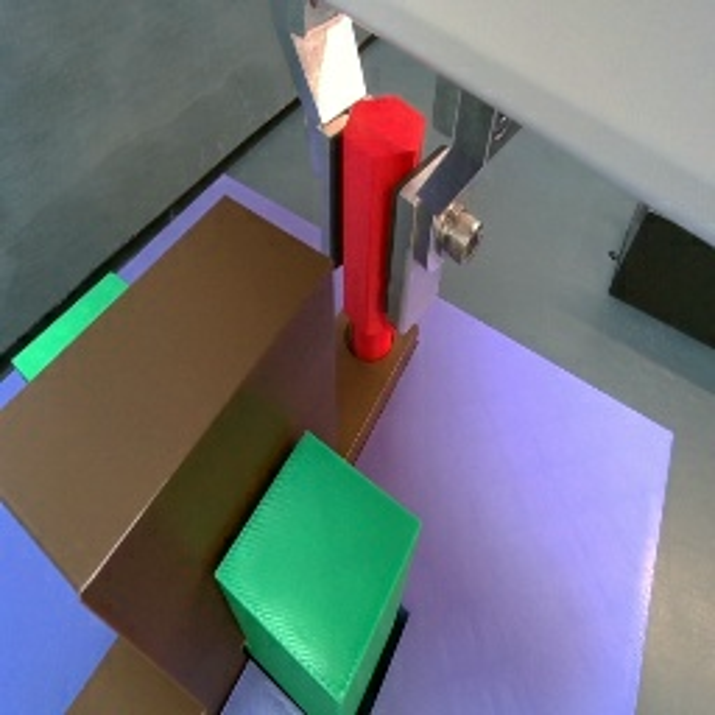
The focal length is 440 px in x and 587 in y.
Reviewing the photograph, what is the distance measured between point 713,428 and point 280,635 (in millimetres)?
255

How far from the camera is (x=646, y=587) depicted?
5.43 inches

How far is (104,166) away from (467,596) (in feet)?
0.922

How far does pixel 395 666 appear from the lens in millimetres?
127

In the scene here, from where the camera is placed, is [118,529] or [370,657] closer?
[118,529]

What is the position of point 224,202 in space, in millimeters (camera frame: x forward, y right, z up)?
(99, -28, 27)

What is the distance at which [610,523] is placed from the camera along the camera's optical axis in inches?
5.84

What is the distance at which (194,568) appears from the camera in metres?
0.084

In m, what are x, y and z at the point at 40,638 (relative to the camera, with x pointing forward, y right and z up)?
(0.129, -0.092, -0.062)

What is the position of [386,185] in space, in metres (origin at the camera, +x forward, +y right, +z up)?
(0.123, 0.011, 0.037)

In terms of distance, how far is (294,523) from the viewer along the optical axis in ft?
0.298

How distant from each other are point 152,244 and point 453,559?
173mm

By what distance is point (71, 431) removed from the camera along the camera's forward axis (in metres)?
0.070

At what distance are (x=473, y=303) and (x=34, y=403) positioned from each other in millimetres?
240

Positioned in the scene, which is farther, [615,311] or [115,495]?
[615,311]

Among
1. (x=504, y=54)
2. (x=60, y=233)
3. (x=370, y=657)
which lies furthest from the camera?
(x=60, y=233)

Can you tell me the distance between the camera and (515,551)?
0.143m

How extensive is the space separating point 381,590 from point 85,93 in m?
0.300

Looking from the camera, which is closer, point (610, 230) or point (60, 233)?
point (60, 233)

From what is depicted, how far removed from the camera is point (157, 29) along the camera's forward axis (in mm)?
304

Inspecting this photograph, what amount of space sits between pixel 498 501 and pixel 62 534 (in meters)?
0.130

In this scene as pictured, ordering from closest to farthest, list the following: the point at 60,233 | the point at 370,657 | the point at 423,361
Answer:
the point at 370,657, the point at 423,361, the point at 60,233

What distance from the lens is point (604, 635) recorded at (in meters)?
0.131
